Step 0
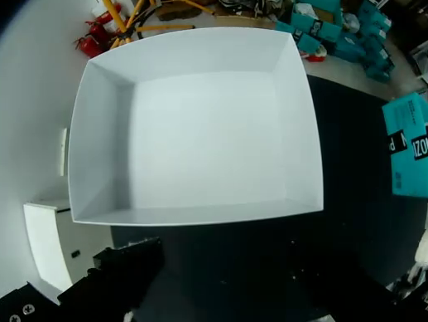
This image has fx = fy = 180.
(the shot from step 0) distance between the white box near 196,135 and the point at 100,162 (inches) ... 8.2
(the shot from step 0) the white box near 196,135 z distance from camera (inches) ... 13.8
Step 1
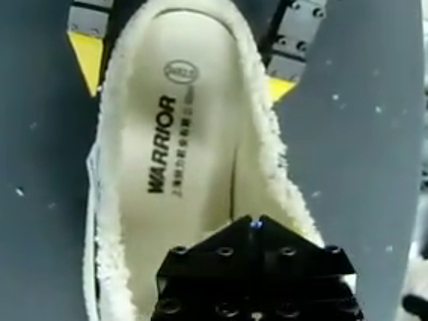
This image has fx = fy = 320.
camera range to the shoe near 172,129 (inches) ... 6.5
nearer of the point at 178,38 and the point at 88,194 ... point at 178,38
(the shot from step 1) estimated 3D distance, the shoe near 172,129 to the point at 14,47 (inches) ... 4.5
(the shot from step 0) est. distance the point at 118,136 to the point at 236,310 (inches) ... 19.6
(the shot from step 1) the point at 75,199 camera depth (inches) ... 7.1
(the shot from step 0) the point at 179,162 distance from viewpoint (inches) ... 13.6
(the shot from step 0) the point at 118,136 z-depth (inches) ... 14.1
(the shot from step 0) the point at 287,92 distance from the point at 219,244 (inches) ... 12.9
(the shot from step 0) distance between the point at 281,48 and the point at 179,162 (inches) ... 12.0
